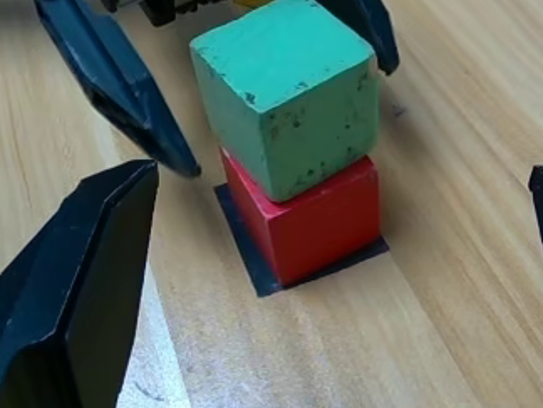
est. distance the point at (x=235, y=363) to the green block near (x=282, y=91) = 9.1 cm
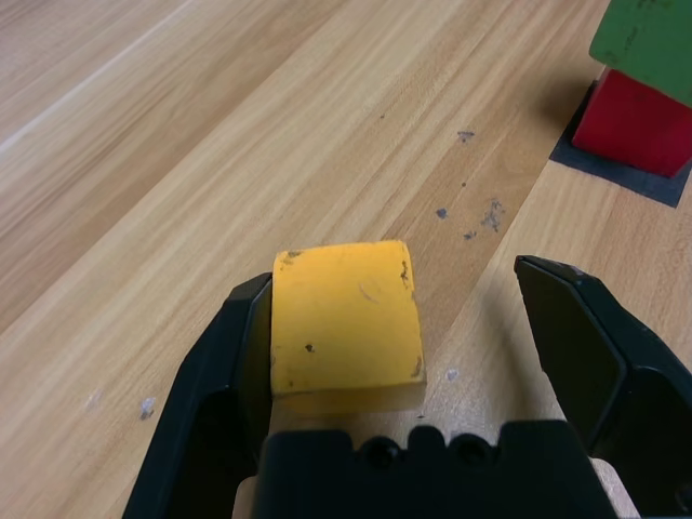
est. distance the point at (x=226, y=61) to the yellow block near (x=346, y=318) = 17.6 cm
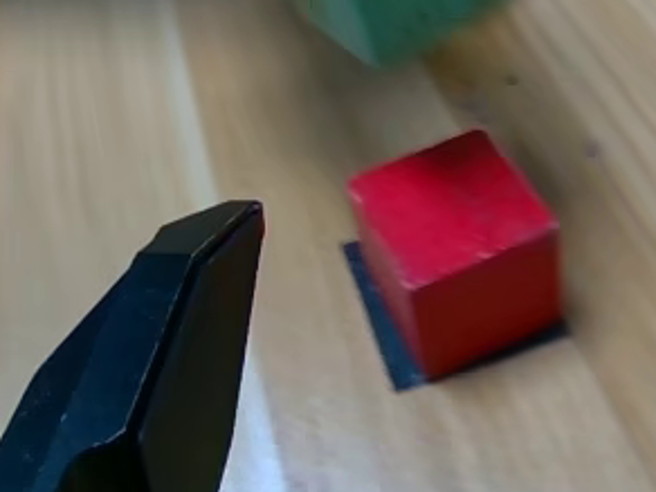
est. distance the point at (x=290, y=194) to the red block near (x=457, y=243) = 8.8 cm
